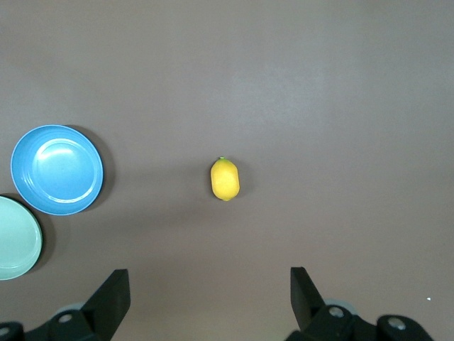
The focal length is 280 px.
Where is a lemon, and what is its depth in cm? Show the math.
Location: (224, 172)
Endpoints: (222, 157), (227, 200)
Span in pixels = sqrt((227 - 222)^2 + (200 - 157)^2) = 43 px
Actual span: about 9.1 cm
Distance from the camera = focal length * actual span / span in pixels = 280 * 9.1 / 43 = 59.3 cm
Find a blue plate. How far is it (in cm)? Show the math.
Location: (55, 163)
Endpoints: (11, 170), (102, 170)
Span in pixels = 102 - 11 = 91 px
Actual span: about 19.2 cm
Distance from the camera = focal length * actual span / span in pixels = 280 * 19.2 / 91 = 59.1 cm
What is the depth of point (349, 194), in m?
0.615
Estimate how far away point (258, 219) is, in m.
0.625
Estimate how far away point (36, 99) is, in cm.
58.6
